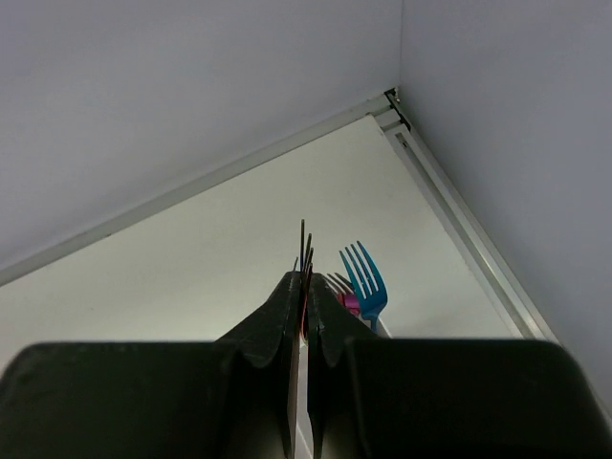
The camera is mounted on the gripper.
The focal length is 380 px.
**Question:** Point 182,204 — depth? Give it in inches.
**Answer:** 20.0 inches

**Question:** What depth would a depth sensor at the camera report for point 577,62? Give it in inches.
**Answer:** 9.5 inches

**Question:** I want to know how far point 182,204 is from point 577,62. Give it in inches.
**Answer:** 17.2 inches

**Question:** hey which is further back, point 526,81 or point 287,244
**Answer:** point 287,244

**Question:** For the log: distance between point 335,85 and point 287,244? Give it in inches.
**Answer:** 8.4 inches

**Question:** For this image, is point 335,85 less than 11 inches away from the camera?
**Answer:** no

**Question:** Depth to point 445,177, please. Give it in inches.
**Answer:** 18.9 inches

